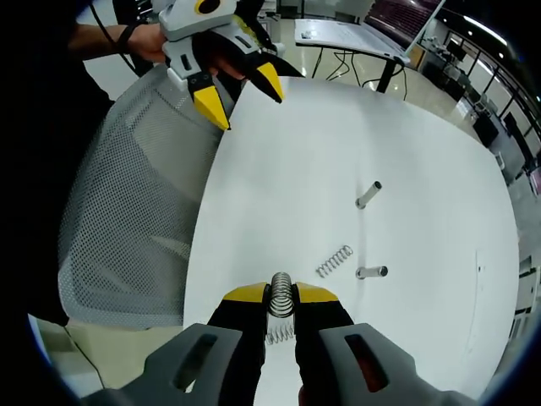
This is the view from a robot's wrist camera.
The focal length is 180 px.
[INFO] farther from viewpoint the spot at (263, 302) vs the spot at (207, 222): spot at (207, 222)
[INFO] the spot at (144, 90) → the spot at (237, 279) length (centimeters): 31.2
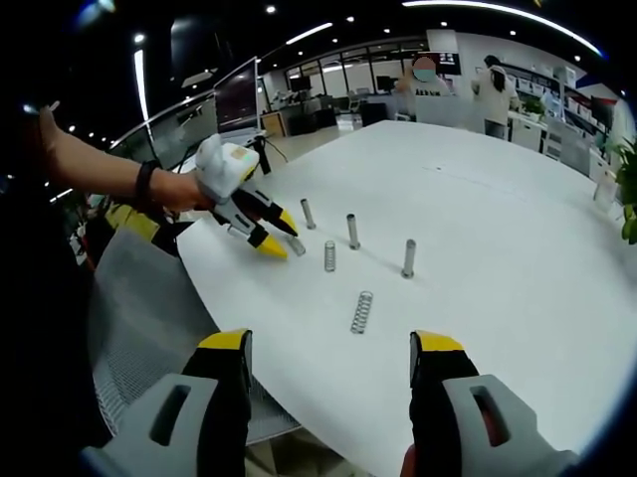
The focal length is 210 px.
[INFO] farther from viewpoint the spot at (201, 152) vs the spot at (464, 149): spot at (464, 149)
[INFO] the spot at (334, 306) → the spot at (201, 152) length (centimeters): 24.9
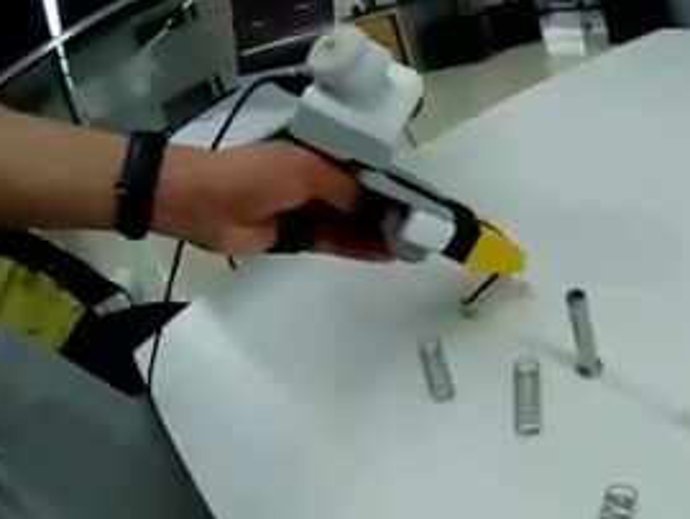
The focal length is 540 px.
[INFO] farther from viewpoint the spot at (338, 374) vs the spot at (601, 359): spot at (338, 374)
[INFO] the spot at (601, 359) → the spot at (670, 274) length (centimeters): 9.6
